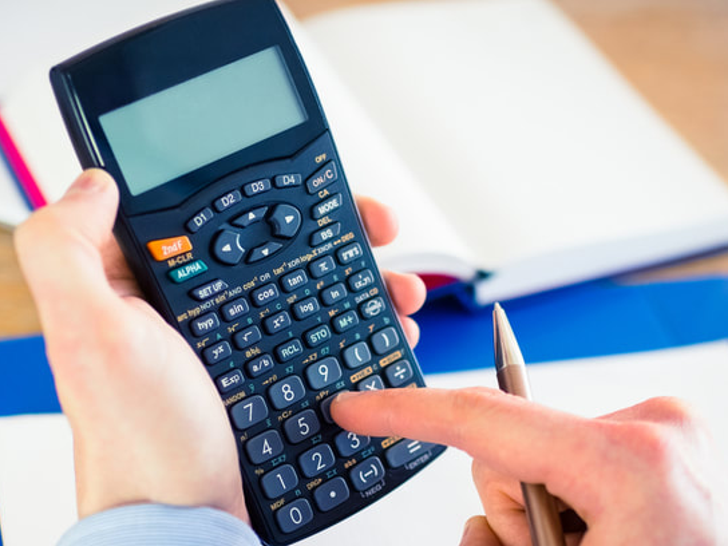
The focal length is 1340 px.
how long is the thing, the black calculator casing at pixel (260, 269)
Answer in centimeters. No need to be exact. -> 17 cm
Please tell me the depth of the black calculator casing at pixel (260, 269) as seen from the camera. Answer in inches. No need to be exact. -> 17 in
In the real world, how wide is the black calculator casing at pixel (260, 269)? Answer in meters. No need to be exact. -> 0.07 m
